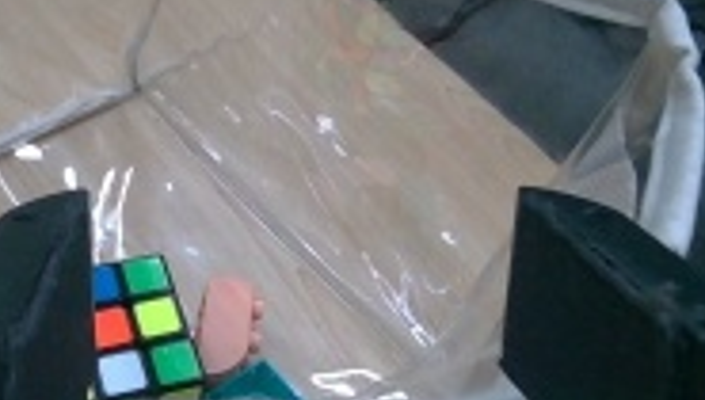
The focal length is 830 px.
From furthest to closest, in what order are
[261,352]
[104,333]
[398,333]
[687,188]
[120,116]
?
[120,116]
[398,333]
[261,352]
[104,333]
[687,188]

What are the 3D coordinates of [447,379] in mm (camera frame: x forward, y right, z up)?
(372, 40, -78)

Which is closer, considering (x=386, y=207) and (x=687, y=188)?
(x=687, y=188)

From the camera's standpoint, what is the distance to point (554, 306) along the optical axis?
0.09 meters

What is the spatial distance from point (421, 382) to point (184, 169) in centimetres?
15.4

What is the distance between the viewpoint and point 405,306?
0.40 m

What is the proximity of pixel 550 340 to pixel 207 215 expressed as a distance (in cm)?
31.8

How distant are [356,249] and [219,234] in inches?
2.67

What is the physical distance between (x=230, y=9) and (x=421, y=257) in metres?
0.20

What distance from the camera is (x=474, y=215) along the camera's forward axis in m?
0.45

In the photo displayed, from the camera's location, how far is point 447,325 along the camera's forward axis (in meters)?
0.40

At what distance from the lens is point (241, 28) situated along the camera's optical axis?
49.6cm

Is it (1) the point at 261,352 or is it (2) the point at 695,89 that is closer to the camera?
(2) the point at 695,89

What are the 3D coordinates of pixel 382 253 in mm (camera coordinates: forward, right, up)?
(415, 13, -26)

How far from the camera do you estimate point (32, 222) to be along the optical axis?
0.283ft

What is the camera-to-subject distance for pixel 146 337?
28.1 cm

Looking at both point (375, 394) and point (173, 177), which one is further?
point (173, 177)

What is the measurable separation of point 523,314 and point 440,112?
1.324 feet

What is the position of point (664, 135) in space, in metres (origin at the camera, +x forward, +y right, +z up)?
(0.191, 0.067, 0.014)

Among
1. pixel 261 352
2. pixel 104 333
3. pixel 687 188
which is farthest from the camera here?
pixel 261 352

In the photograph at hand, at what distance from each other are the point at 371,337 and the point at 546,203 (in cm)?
29.0

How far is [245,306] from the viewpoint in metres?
0.33

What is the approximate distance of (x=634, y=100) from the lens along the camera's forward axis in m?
0.22
